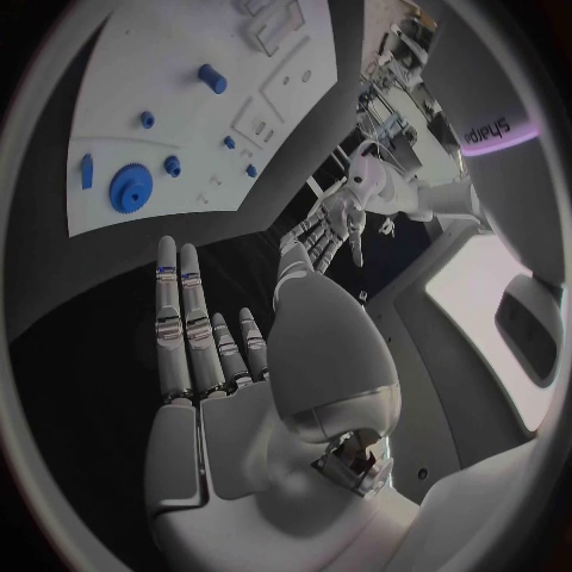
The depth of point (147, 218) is 0.201 m.
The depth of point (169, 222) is 0.256 m.
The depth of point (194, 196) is 0.259 m.
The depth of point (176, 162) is 0.165 m.
